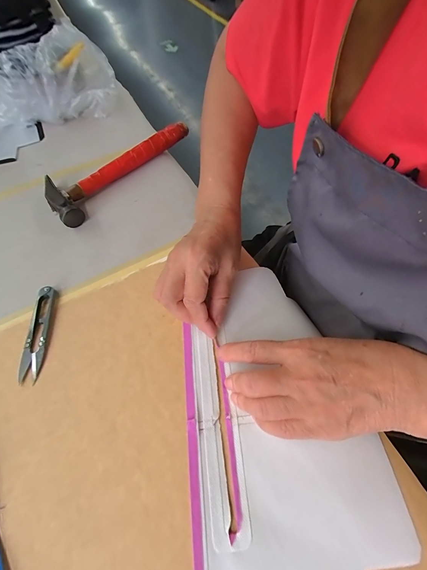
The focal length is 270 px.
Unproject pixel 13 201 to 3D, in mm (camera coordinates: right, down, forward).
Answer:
(-295, -124, 399)

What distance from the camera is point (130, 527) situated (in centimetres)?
22.5

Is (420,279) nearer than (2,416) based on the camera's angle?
Yes

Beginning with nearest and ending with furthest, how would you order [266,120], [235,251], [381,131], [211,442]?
1. [381,131]
2. [211,442]
3. [235,251]
4. [266,120]

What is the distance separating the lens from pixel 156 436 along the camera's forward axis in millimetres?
252

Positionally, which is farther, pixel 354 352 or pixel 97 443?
pixel 97 443

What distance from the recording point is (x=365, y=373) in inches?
8.02

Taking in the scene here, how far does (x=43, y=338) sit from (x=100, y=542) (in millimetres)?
184

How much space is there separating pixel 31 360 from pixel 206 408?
18.6 cm

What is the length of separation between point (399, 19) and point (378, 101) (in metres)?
0.042

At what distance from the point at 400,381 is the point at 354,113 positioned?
196mm

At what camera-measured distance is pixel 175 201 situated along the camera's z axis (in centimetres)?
38.8

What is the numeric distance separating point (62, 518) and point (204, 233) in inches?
10.58

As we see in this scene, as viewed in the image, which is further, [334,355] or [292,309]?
[292,309]

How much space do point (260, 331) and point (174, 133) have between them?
13.48 inches

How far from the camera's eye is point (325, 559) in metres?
0.207

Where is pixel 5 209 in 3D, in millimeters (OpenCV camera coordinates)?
(-304, -111, 394)

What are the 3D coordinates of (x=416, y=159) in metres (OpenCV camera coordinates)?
(0.120, -0.075, 0.159)

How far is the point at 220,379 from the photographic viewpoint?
271 mm

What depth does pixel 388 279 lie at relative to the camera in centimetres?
20.4

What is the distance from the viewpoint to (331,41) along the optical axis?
0.635 feet

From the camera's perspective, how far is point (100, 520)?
0.227m

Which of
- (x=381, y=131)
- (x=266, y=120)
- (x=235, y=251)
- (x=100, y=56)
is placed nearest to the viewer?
(x=381, y=131)
